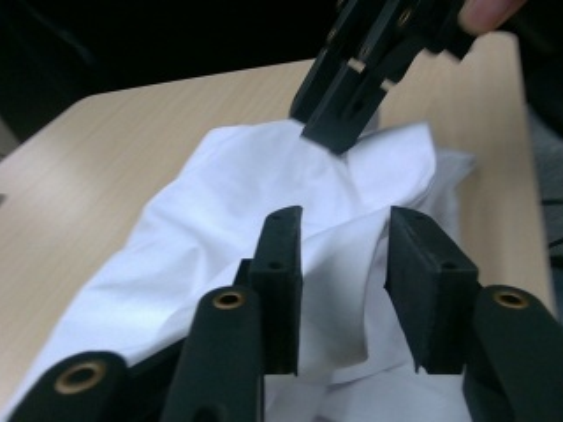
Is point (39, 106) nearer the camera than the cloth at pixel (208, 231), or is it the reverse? The cloth at pixel (208, 231) is nearer the lens.
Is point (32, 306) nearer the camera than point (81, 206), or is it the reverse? Point (32, 306) is nearer the lens.
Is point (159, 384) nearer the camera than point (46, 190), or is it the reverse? Point (159, 384) is nearer the lens.
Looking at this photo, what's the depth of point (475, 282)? Maybe 70 mm.
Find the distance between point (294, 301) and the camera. Roughly 76 mm.
